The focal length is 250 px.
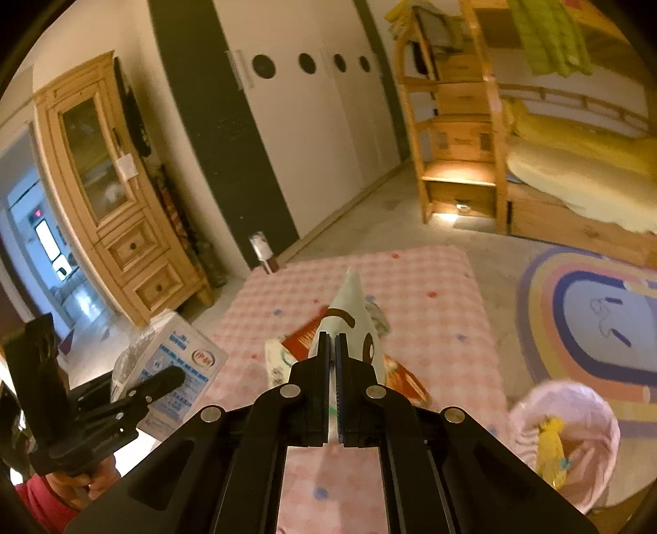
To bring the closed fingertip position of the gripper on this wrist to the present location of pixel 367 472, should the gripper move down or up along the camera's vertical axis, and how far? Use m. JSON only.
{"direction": "down", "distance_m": 0.156}

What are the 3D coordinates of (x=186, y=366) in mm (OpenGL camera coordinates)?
(-121, -72, -175)

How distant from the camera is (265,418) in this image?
6.6cm

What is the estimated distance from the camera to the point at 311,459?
0.222m

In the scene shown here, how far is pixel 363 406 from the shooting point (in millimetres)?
76

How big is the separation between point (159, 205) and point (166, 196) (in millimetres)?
316

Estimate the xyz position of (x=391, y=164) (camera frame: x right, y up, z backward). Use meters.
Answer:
(0.565, 1.089, -2.187)

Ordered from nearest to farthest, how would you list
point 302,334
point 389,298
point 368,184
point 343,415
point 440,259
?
point 343,415 → point 302,334 → point 389,298 → point 440,259 → point 368,184

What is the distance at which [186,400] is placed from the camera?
0.179 m

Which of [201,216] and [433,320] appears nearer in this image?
[433,320]

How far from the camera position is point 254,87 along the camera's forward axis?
3.248 feet

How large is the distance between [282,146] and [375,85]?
1310mm

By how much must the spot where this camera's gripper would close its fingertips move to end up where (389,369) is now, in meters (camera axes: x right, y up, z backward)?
(0.061, -0.063, -0.132)

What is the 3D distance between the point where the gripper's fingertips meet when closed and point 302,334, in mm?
206

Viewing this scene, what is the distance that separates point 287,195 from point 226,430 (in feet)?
4.616

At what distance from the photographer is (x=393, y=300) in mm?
385

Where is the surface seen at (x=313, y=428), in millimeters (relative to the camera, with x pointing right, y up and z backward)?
(-6, -46, -68)

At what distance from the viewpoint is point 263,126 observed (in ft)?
3.648

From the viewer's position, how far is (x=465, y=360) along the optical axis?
266mm

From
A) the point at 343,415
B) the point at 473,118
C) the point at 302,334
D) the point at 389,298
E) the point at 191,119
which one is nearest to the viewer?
the point at 343,415

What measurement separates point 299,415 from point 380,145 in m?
2.321

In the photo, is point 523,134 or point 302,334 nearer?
point 302,334

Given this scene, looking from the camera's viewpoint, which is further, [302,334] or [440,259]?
[440,259]

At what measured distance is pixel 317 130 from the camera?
4.623ft

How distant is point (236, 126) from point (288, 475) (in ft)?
4.289

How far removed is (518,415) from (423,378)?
0.221 metres

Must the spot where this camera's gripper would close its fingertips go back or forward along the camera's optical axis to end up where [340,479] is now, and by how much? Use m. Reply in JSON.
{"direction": "forward", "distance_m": 0.067}
